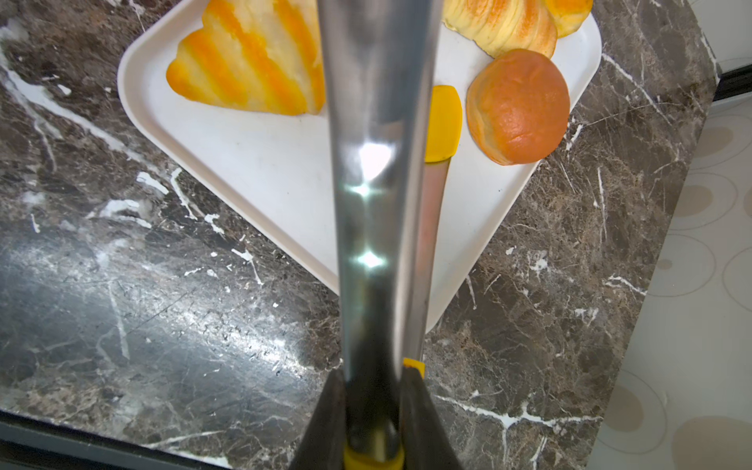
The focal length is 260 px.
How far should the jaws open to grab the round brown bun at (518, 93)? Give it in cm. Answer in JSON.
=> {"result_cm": 8.6}
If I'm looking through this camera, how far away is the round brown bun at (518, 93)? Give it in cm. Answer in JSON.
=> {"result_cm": 21.6}
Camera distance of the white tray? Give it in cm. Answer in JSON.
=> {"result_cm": 18.4}
